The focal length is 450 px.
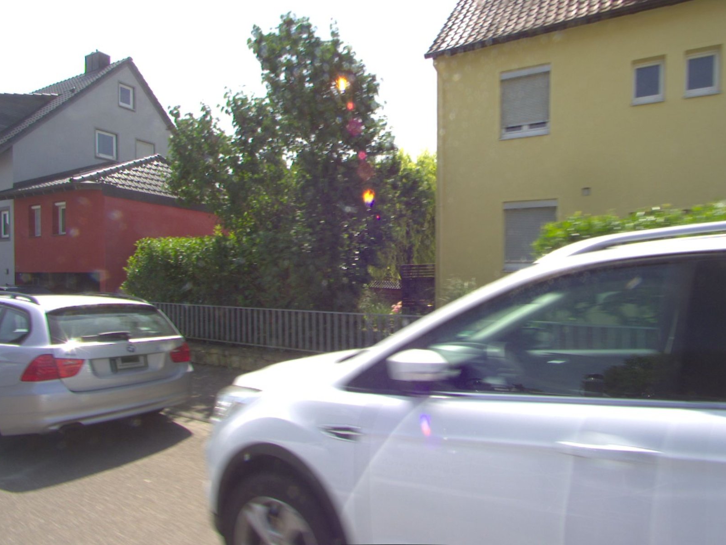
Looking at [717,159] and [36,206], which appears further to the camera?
[36,206]

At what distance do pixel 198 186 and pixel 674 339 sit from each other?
753 centimetres

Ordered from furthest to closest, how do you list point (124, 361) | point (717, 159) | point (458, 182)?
point (458, 182), point (717, 159), point (124, 361)

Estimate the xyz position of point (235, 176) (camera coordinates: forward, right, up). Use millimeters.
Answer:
(7427, -2063, 1493)

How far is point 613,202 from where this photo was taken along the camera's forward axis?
8.38m

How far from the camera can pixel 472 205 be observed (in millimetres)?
9795

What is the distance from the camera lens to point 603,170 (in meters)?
8.49

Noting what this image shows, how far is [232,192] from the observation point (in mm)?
7738

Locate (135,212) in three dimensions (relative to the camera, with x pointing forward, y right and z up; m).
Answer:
(16.65, -8.13, 2.08)

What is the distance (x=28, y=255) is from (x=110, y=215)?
5410 mm

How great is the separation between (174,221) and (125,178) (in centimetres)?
222

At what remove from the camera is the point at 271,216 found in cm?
1019

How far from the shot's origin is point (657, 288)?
55.3 inches

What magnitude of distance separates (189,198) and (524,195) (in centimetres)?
676

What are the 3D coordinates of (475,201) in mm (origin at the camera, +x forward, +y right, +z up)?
(9774, 2503, 1519)

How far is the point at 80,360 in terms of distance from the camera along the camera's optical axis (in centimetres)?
414

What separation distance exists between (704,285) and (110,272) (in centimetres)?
1744

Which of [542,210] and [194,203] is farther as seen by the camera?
[542,210]

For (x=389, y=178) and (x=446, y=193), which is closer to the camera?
(x=389, y=178)

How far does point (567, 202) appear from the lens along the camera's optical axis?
879 centimetres

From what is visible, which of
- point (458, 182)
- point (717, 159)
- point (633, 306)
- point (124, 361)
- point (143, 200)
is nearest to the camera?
point (633, 306)

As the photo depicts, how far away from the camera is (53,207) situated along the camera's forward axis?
17.5 m

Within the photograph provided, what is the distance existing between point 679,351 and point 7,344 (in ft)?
17.1
